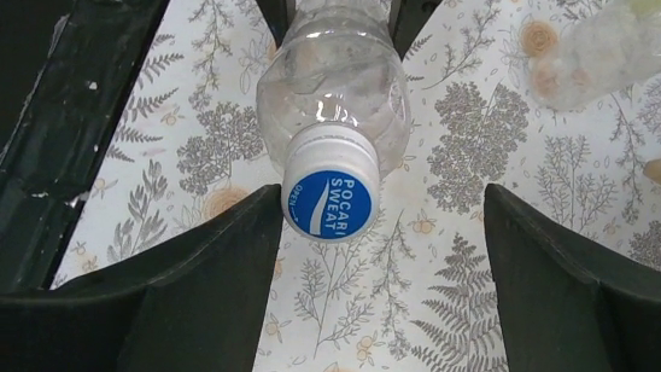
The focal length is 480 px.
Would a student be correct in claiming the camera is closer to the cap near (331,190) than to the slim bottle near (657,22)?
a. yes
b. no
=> a
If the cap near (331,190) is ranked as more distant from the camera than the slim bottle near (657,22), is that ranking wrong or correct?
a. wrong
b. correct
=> a
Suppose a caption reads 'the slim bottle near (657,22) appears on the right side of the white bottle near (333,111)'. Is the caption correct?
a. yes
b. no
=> a
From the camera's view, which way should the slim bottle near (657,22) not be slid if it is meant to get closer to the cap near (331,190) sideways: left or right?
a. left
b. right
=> b
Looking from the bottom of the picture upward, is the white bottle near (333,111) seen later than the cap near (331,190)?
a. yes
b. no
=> a
